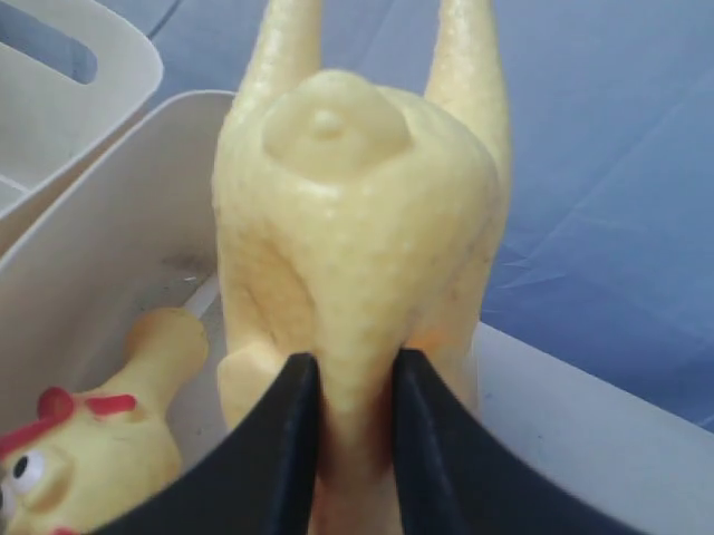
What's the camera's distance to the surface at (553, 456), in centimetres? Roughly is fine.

42 cm

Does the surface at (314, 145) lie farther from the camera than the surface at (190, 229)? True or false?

False

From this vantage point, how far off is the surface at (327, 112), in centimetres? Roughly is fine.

11 cm

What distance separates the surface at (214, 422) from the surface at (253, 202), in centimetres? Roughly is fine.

25 cm

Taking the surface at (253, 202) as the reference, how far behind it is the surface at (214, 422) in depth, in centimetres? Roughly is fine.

21 cm

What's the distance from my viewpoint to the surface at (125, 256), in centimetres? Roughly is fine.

29 cm

